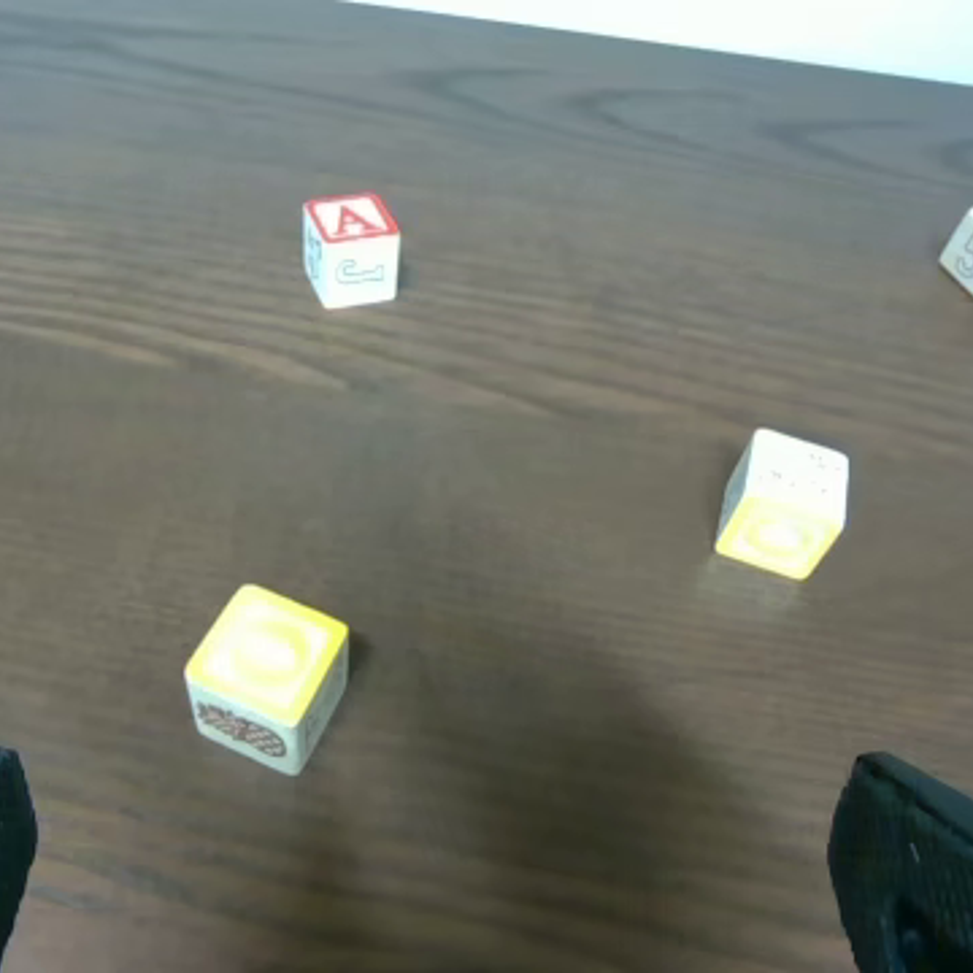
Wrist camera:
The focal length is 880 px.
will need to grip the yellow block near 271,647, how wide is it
2.9 centimetres

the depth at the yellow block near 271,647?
20.9 centimetres

